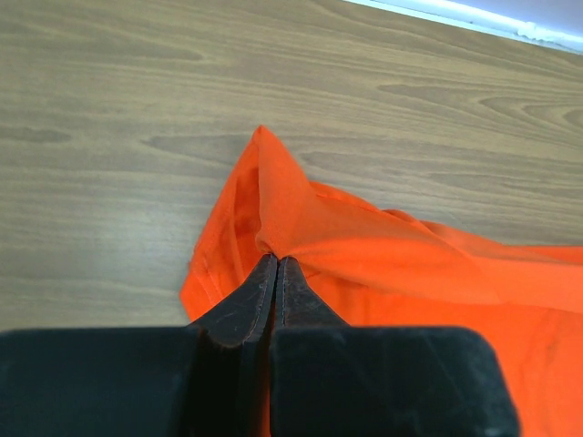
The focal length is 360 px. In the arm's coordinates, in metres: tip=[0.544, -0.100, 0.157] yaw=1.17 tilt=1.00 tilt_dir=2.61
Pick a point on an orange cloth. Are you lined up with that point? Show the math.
Orange cloth: pixel (440, 275)
Where the gripper would land if lowered vertically: (252, 261)
Gap right in the image ≈ 0.134 m
Gap up in the image ≈ -0.011 m
Image right, in the arm's axes = (cos(yaw), sin(yaw)) = (cos(1.17), sin(1.17)) = (0.390, 0.921)
Image up, in the arm's axes = (-sin(yaw), cos(yaw)) = (-0.921, 0.390)
Move = gap right * image right + gap up * image up = 0.134 * (0.390, 0.921) + (-0.011) * (-0.921, 0.390) = (0.062, 0.119) m
Goal = tip + move = (0.544, -0.100) + (0.062, 0.119) = (0.606, 0.019) m
Length of the move = sqrt(0.062^2 + 0.119^2) = 0.134 m
Lined up (within 0.02 m)? 0.134 >= 0.02, so no
